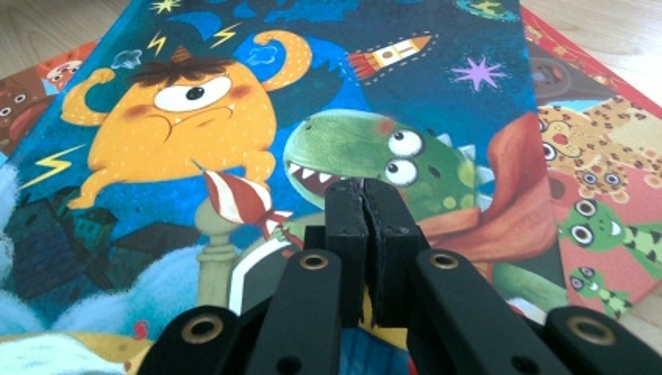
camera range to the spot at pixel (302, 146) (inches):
5
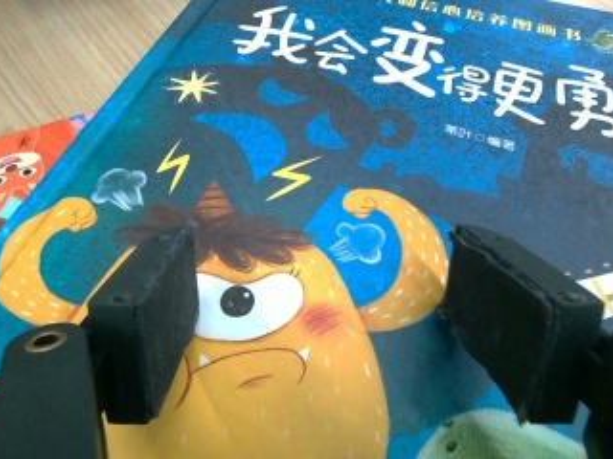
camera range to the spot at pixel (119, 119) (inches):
5
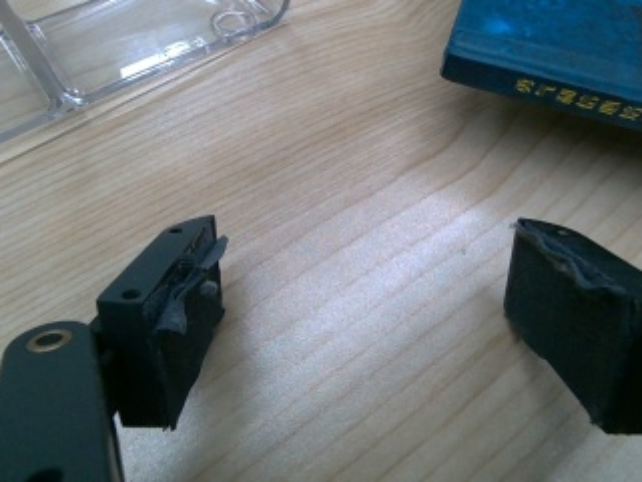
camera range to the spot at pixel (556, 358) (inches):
3
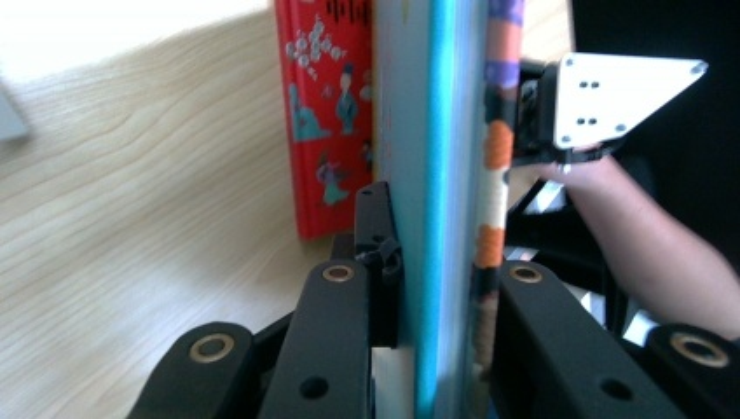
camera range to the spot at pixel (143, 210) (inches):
8
